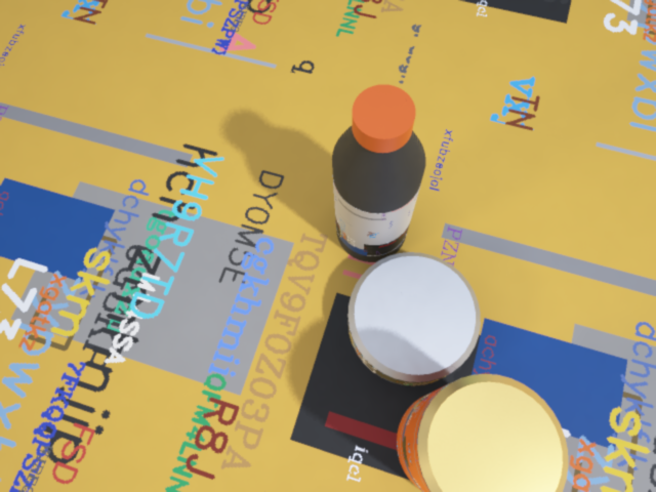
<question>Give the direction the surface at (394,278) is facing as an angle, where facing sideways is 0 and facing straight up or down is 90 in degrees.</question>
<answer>90</answer>
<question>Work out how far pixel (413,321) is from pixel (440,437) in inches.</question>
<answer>4.4</answer>
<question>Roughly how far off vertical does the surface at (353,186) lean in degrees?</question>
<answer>23</answer>
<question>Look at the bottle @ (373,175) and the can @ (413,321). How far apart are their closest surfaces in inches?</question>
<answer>0.3</answer>
